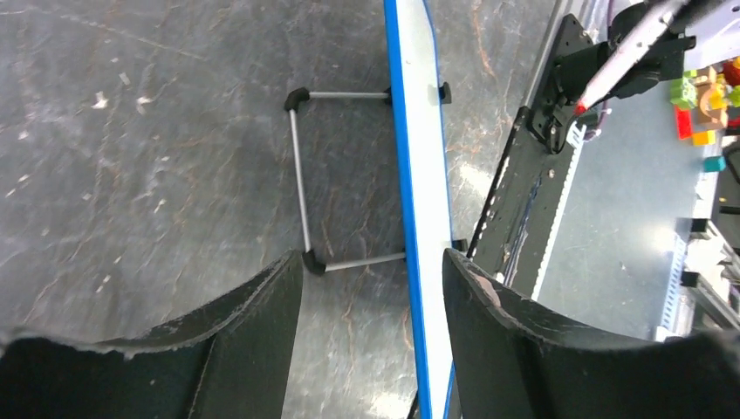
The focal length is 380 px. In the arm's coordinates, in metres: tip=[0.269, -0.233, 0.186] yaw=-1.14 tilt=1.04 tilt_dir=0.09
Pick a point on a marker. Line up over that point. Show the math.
Marker: at (646, 32)
Where the gripper would land: (264, 248)
Error right in the picture ≈ 0.109 m
Error up in the picture ≈ 0.096 m
Picture right, in the arm's axes = (cos(yaw), sin(yaw)) = (cos(-1.14), sin(-1.14)) = (0.418, -0.909)
Picture up, in the arm's axes = (-sin(yaw), cos(yaw)) = (0.909, 0.418)
Move = error right × picture right + error up × picture up = 0.109 × (0.418, -0.909) + 0.096 × (0.909, 0.418) = (0.133, -0.059) m
New position = tip + move = (0.269, -0.233) + (0.133, -0.059) = (0.402, -0.292) m
Distance to move = √(0.133² + (-0.059)²) = 0.145 m
Lined up already (within 0.02 m)? 0.145 ≥ 0.02, so no
